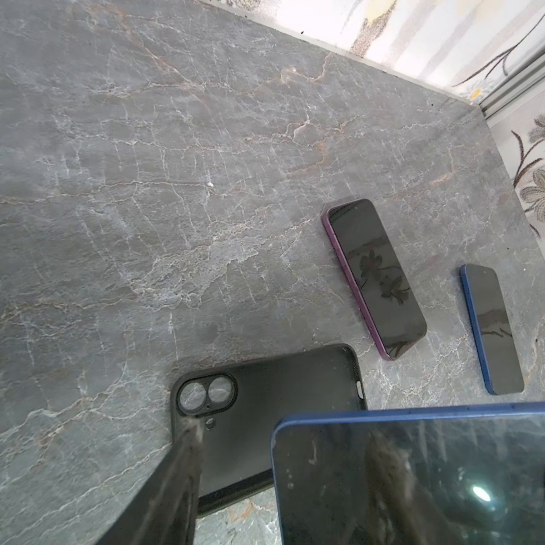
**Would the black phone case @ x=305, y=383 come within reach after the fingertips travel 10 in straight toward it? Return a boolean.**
True

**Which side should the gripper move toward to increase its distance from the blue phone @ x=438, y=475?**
left

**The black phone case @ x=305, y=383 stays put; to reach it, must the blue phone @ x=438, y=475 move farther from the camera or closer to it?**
farther

